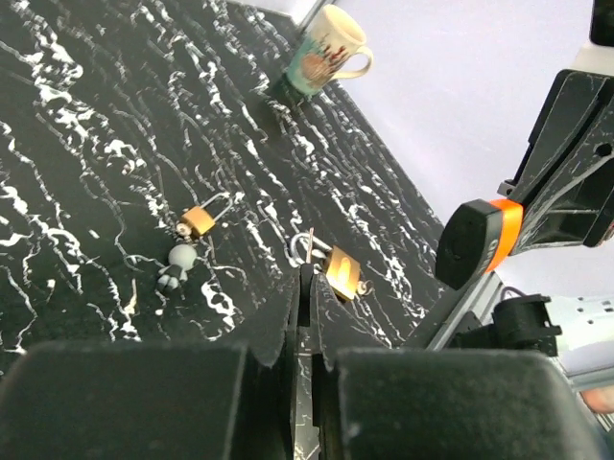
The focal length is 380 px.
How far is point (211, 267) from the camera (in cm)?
40.6
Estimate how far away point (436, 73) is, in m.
0.792
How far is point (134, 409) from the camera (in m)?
0.031
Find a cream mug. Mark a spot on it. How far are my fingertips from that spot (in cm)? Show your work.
Where the fingertips would meet: at (303, 282), depth ≈ 14.9 cm
Cream mug: at (336, 37), depth ≈ 63.4 cm
Forward = object depth - fingertip depth = 63.4 - 14.9 = 48.5 cm
Right of the fingertips ≈ 5.0 cm
Down from the fingertips ≈ -35.4 cm
Straight-line distance = √(forward² + right² + down²) = √(48.5² + 5.0² + (-35.4)²) = 60.3 cm
